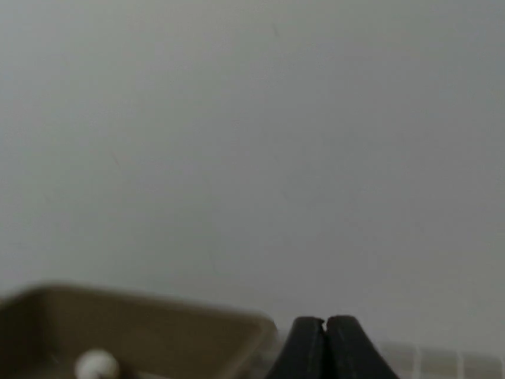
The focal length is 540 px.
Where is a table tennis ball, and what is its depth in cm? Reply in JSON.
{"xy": [98, 369], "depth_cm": 56.6}
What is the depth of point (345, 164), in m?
0.582
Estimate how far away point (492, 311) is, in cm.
60.4
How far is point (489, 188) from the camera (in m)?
0.557
